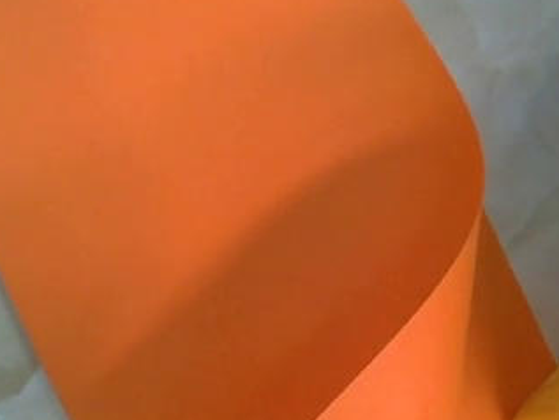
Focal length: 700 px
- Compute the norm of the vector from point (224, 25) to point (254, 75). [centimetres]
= 1.2
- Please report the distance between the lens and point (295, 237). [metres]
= 0.138
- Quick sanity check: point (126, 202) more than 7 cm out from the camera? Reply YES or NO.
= YES
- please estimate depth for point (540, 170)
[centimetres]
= 15.7
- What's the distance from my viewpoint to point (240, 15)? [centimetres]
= 14.4
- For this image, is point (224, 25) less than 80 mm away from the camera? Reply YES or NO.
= NO
